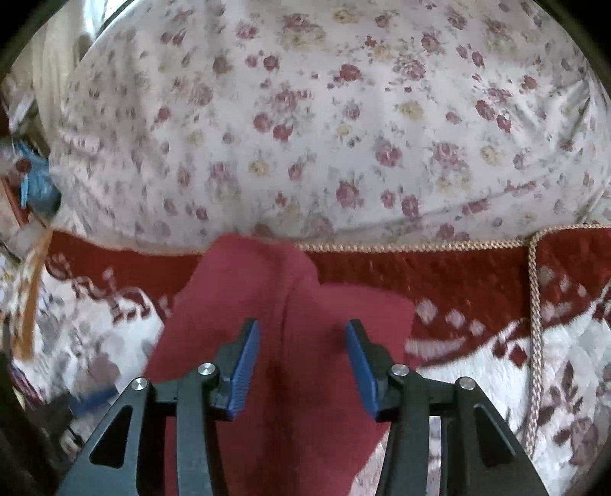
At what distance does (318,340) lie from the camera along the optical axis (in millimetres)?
149

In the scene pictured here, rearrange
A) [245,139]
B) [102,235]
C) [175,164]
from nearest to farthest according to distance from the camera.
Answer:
[245,139]
[175,164]
[102,235]

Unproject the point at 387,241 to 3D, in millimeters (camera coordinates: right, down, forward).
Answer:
(99, -24, 257)

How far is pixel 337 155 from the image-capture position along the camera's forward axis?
22.6cm

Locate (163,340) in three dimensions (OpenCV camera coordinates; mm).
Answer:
(-113, 64, 160)

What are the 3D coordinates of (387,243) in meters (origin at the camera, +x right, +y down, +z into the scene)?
(0.100, -0.022, 0.259)

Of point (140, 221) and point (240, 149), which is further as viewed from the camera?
point (140, 221)

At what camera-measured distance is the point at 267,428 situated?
119mm

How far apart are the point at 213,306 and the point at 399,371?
0.498 feet

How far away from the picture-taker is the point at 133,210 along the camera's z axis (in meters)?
0.341

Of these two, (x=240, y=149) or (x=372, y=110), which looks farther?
(x=240, y=149)

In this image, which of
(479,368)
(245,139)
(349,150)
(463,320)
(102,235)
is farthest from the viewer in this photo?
(102,235)

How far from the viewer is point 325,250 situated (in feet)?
0.922

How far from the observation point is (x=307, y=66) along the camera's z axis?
0.649 ft

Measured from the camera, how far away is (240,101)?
0.745 feet

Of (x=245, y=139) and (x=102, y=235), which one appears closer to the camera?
(x=245, y=139)

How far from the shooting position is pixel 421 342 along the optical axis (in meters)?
0.186

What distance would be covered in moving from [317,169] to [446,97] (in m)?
0.176

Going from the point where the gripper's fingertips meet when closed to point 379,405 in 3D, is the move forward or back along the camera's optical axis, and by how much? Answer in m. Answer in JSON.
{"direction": "back", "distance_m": 0.064}

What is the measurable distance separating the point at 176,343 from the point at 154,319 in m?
0.148

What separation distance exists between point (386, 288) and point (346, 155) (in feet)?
0.480

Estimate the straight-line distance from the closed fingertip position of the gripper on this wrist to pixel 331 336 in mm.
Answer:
29

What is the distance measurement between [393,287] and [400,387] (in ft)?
0.590

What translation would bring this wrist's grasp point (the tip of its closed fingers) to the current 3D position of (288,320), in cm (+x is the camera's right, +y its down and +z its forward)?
(-1.0, 0.4, 3.3)

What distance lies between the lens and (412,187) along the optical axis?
8.47 inches

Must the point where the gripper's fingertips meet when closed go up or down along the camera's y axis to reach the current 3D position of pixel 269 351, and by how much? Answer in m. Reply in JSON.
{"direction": "down", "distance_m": 0.024}

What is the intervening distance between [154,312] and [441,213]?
14.95 inches
